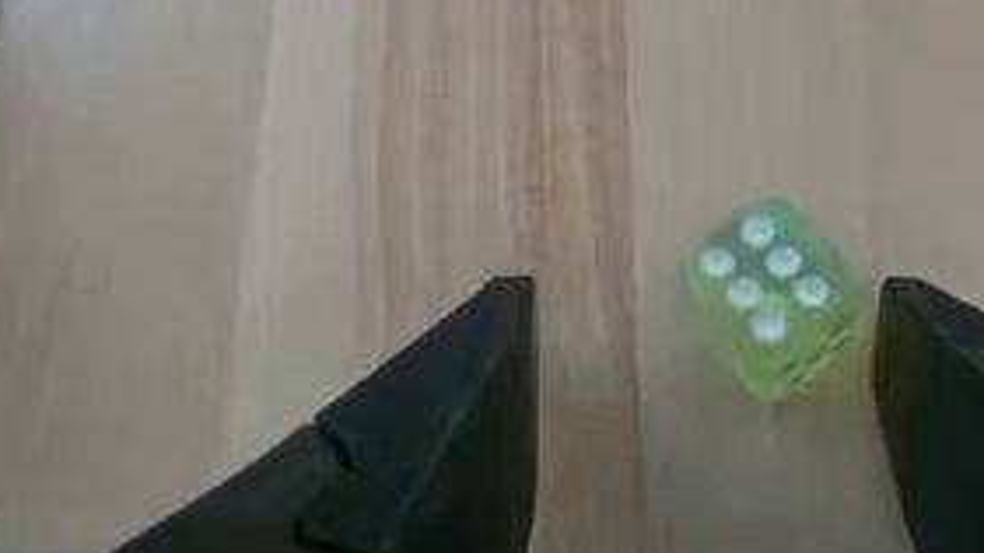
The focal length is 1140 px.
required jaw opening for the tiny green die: 15 mm
